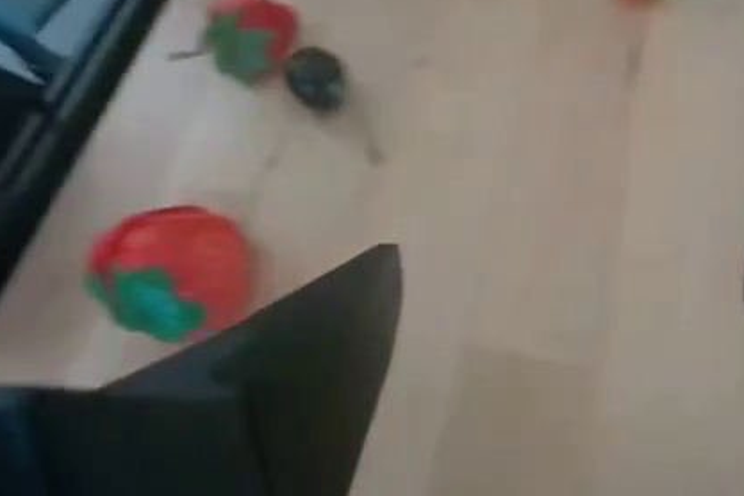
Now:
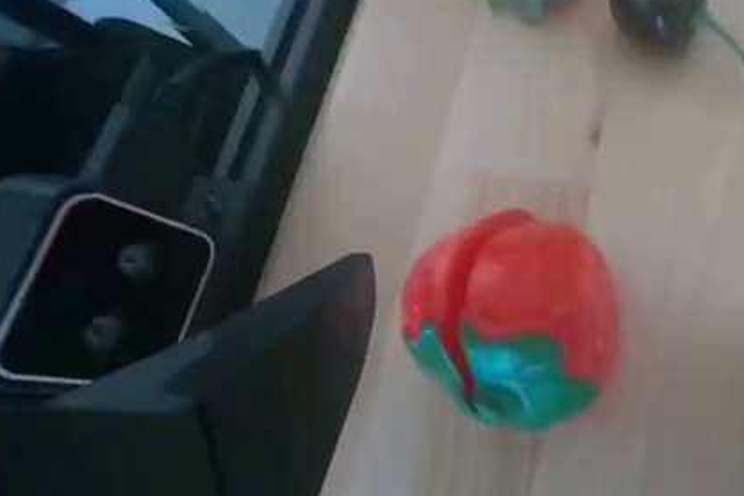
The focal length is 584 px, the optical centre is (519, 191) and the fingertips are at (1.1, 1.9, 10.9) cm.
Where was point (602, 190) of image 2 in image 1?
[269, 198]
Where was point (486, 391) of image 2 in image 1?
[126, 311]
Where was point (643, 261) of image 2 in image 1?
[287, 242]
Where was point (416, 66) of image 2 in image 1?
[164, 108]
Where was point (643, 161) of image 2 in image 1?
[298, 180]
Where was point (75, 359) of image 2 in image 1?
out of view
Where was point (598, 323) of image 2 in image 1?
[215, 271]
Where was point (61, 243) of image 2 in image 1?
out of view
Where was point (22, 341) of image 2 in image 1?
out of view
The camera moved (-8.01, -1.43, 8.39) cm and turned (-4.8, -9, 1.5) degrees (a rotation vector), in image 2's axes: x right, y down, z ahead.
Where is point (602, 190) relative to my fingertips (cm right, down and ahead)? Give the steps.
Same point in image 1: (269, 198)
Lens distortion: small
Without the rotation = (269, 198) rotated by (4.8, 9, -1.5) degrees = (371, 155)
Parallax in x = 371 - 602 = -231 px
Pixels from centre = 371 - 519 = -148 px
Depth = (focal length * move right - pixels from centre * move ahead) / parallax = (584 * (-8.01) - (-148) * 8.39) / (-231) = (-4677.84 - (-1241.72)) / (-231) = -3436.12 / (-231) = 14.9 cm
Right of the camera = (x - centre x) * depth / focal length = (602 - 519) * 14.9 / 584 = 2.1 cm
Down from the camera = (y - centre y) * depth / focal length = (190 - 191) * 14.9 / 584 = 0.0 cm
Offset = (right, down, depth) - fingertips = (2.1, 0.0, 14.9) - (1.1, 1.9, 10.9) = (1.0, -1.9, 4.0) cm
Would the fingertips close on that exact spot? no
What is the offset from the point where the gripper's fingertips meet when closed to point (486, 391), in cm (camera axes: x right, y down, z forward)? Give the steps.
Same point in image 1: (126, 311)
Lens distortion: small
Without the rotation = (126, 311) rotated by (4.8, 9, -1.5) degrees = (254, 261)
Parallax in x = 254 - 486 = -232 px
Pixels from centre = 254 - 519 = -265 px
Depth = (focal length * move right - pixels from centre * move ahead) / parallax = (584 * (-8.01) - (-265) * 8.39) / (-232) = (-4677.84 - (-2223.35)) / (-232) = -2454.49 / (-232) = 10.6 cm
Right of the camera = (x - centre x) * depth / focal length = (486 - 519) * 10.6 / 584 = -0.6 cm
Down from the camera = (y - centre y) * depth / focal length = (391 - 191) * 10.6 / 584 = 3.6 cm
Offset = (right, down, depth) - fingertips = (-0.6, 3.6, 10.6) - (1.1, 1.9, 10.9) = (-1.7, 1.7, -0.3) cm
Would the fingertips close on that exact spot? maybe
